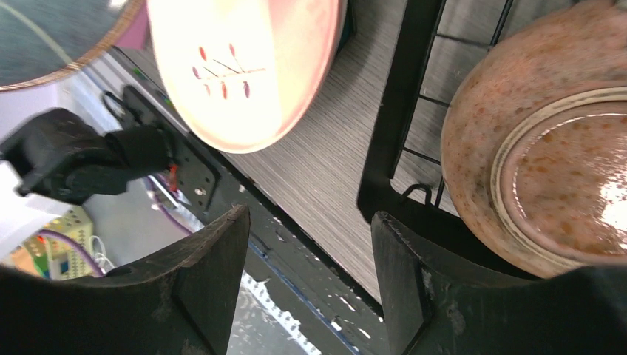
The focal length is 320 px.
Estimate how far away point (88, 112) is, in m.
0.53
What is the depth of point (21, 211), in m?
0.29
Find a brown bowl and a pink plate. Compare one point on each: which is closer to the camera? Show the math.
Brown bowl: at (534, 132), depth ≈ 11.2 cm
Pink plate: at (245, 51), depth ≈ 23.6 cm
Compare the depths: 11.2 < 23.6
Answer: brown bowl
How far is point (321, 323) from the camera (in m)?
0.34
